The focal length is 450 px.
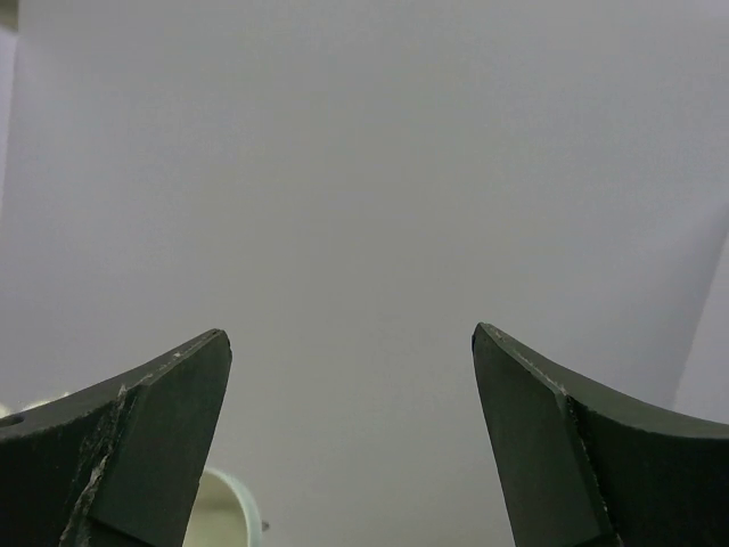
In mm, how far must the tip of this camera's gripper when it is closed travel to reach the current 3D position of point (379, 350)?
607

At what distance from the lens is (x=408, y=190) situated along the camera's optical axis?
2.311ft

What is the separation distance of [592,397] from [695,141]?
75.1 centimetres

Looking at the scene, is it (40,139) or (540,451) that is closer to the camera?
(540,451)

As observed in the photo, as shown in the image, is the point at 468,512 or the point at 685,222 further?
the point at 468,512

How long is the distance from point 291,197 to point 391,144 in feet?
0.59

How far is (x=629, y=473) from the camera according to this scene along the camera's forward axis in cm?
6.2

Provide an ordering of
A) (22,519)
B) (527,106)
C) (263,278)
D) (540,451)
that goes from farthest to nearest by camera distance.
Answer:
(263,278) > (527,106) > (540,451) > (22,519)

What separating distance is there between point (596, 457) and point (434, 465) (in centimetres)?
76.2

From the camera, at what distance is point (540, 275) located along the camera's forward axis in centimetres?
69.8

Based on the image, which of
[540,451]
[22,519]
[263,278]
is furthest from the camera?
[263,278]

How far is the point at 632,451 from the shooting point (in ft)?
0.20

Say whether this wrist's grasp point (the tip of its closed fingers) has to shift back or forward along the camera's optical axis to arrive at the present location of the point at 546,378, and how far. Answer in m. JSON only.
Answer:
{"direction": "back", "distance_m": 0.054}

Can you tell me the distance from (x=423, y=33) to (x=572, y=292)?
0.46m

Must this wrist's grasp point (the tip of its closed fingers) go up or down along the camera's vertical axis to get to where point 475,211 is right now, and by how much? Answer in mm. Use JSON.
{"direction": "up", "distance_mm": 121}

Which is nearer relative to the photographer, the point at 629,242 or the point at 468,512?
the point at 629,242

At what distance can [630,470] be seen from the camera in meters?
0.06

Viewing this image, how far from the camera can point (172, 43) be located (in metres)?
0.70

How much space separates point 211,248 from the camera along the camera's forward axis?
29.24 inches

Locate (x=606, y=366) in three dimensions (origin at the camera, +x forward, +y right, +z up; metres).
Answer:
(0.708, 0.380, -0.142)

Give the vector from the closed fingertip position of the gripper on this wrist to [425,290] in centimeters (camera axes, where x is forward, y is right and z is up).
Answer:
(57.3, 9.9, -0.2)

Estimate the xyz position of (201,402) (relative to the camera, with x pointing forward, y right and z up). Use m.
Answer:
(0.123, -0.046, -0.035)

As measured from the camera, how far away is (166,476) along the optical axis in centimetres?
10.2

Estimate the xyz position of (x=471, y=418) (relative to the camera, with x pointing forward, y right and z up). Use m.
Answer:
(0.754, 0.175, -0.238)

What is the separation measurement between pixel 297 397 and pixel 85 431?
72.3 centimetres

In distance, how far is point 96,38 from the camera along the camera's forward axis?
0.71 m

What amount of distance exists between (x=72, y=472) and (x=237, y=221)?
0.69 m
